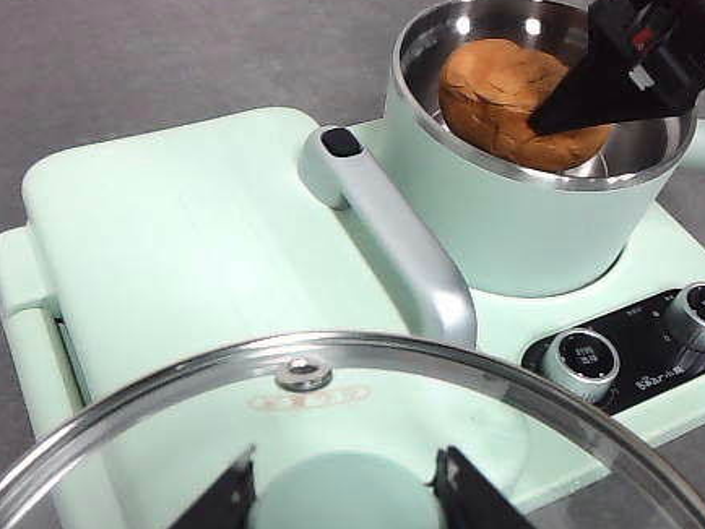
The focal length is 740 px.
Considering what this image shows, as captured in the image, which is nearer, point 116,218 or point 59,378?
point 59,378

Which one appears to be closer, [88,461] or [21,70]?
[88,461]

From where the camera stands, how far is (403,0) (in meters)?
0.706

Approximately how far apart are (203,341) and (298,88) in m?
0.327

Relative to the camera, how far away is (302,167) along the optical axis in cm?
39.3

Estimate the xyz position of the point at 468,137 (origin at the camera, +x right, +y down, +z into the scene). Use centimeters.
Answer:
(6.2, -6.8, 39.8)

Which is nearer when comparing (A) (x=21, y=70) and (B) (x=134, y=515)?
(B) (x=134, y=515)

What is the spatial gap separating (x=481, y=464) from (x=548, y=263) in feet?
0.713

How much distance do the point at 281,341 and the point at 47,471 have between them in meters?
0.061

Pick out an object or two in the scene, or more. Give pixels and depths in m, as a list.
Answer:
- lid [337, 520]: 0.098 m

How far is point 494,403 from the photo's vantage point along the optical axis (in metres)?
0.184

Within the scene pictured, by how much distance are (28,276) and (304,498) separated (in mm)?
287

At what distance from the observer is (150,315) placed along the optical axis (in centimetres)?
32.8

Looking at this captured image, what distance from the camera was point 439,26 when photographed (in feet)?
1.392

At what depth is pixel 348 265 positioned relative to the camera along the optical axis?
361 millimetres

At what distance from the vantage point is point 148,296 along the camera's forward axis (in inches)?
13.20

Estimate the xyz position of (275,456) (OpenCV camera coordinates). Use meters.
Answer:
(-0.018, 0.046, 0.174)

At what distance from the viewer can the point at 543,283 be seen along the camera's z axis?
0.392 m
